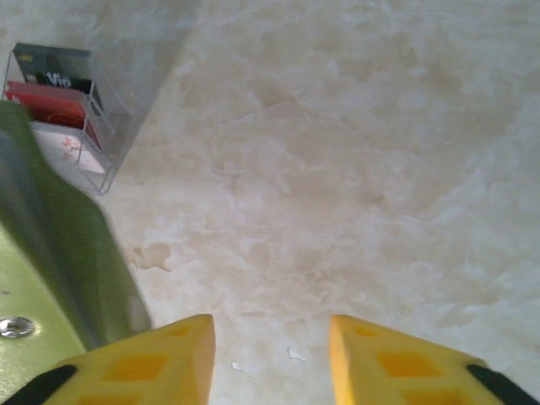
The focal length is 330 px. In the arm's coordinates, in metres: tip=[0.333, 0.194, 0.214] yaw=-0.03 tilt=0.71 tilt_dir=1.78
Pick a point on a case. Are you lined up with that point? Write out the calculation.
Case: at (51, 278)
Where the gripper would land, going straight down: (316, 300)
Gap right in the image ≈ -0.049 m
Gap up in the image ≈ 0.015 m
Image right, in the arm's axes = (cos(yaw), sin(yaw)) = (cos(-0.03), sin(-0.03)) = (1.000, -0.030)
Image up, in the arm's axes = (-sin(yaw), cos(yaw)) = (0.030, 1.000)
Move = gap right * image right + gap up * image up = -0.049 * (1.000, -0.030) + 0.015 * (0.030, 1.000) = (-0.049, 0.016) m
Target = tip + move = (0.333, 0.194) + (-0.049, 0.016) = (0.284, 0.210) m
Length of the move = sqrt((-0.049)^2 + 0.016^2) = 0.052 m
Lined up (within 0.02 m)? 0.052 >= 0.02, so no
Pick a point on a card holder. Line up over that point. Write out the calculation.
Card holder: at (63, 110)
Where the gripper would land, going straight down: (316, 300)
Gap right in the image ≈ -0.224 m
Gap up in the image ≈ 0.171 m
Image right, in the arm's axes = (cos(yaw), sin(yaw)) = (cos(-0.03), sin(-0.03)) = (1.000, -0.030)
Image up, in the arm's axes = (-sin(yaw), cos(yaw)) = (0.030, 1.000)
Move = gap right * image right + gap up * image up = -0.224 * (1.000, -0.030) + 0.171 * (0.030, 1.000) = (-0.219, 0.178) m
Target = tip + move = (0.333, 0.194) + (-0.219, 0.178) = (0.114, 0.372) m
Length of the move = sqrt((-0.219)^2 + 0.178^2) = 0.282 m
Lined up to begin with (within 0.02 m)? 0.282 >= 0.02, so no
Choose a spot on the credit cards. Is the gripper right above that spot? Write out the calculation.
Credit cards: at (46, 94)
Where the gripper would land, going straight down: (316, 300)
Gap right in the image ≈ -0.237 m
Gap up in the image ≈ 0.185 m
Image right, in the arm's axes = (cos(yaw), sin(yaw)) = (cos(-0.03), sin(-0.03)) = (1.000, -0.030)
Image up, in the arm's axes = (-sin(yaw), cos(yaw)) = (0.030, 1.000)
Move = gap right * image right + gap up * image up = -0.237 * (1.000, -0.030) + 0.185 * (0.030, 1.000) = (-0.231, 0.192) m
Target = tip + move = (0.333, 0.194) + (-0.231, 0.192) = (0.102, 0.386) m
Length of the move = sqrt((-0.231)^2 + 0.192^2) = 0.300 m
Lined up (within 0.02 m)? 0.300 >= 0.02, so no
